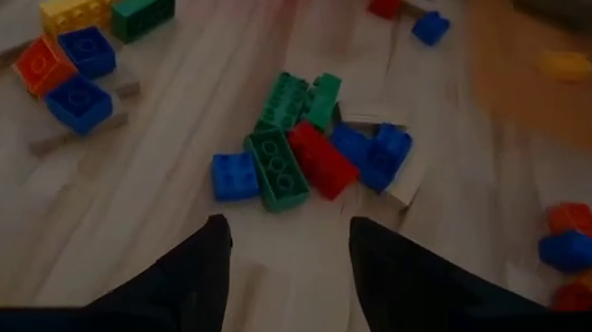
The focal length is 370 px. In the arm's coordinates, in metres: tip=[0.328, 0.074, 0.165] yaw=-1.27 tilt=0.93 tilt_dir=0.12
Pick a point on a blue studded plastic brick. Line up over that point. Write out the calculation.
Blue studded plastic brick: pixel (77, 101)
Where the gripper would land: (220, 331)
Gap right in the picture ≈ -0.118 m
Gap up in the picture ≈ 0.143 m
Picture right, in the arm's axes = (cos(yaw), sin(yaw)) = (cos(-1.27), sin(-1.27)) = (0.296, -0.955)
Picture up, in the arm's axes = (-sin(yaw), cos(yaw)) = (0.955, 0.296)
Move = gap right * picture right + gap up * picture up = -0.118 * (0.296, -0.955) + 0.143 * (0.955, 0.296) = (0.102, 0.155) m
Goal = tip + move = (0.328, 0.074) + (0.102, 0.155) = (0.430, 0.229) m
Length of the move = sqrt(0.102^2 + 0.155^2) = 0.186 m
Already lined up (within 0.02 m)? 0.186 >= 0.02, so no
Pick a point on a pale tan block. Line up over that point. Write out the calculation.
Pale tan block: pixel (49, 134)
Where the gripper would land: (220, 331)
Gap right in the picture ≈ -0.137 m
Gap up in the picture ≈ 0.126 m
Picture right, in the arm's axes = (cos(yaw), sin(yaw)) = (cos(-1.27), sin(-1.27)) = (0.296, -0.955)
Picture up, in the arm's axes = (-sin(yaw), cos(yaw)) = (0.955, 0.296)
Move = gap right * picture right + gap up * picture up = -0.137 * (0.296, -0.955) + 0.126 * (0.955, 0.296) = (0.080, 0.168) m
Goal = tip + move = (0.328, 0.074) + (0.080, 0.168) = (0.408, 0.242) m
Length of the move = sqrt(0.080^2 + 0.168^2) = 0.186 m
Already lined up (within 0.02 m)? 0.186 >= 0.02, so no
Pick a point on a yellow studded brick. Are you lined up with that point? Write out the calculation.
Yellow studded brick: pixel (74, 10)
Where the gripper would land: (220, 331)
Gap right in the picture ≈ -0.145 m
Gap up in the picture ≈ 0.241 m
Picture right, in the arm's axes = (cos(yaw), sin(yaw)) = (cos(-1.27), sin(-1.27)) = (0.296, -0.955)
Picture up, in the arm's axes = (-sin(yaw), cos(yaw)) = (0.955, 0.296)
Move = gap right * picture right + gap up * picture up = -0.145 * (0.296, -0.955) + 0.241 * (0.955, 0.296) = (0.187, 0.210) m
Goal = tip + move = (0.328, 0.074) + (0.187, 0.210) = (0.515, 0.284) m
Length of the move = sqrt(0.187^2 + 0.210^2) = 0.281 m
Lined up (within 0.02 m)? 0.281 >= 0.02, so no
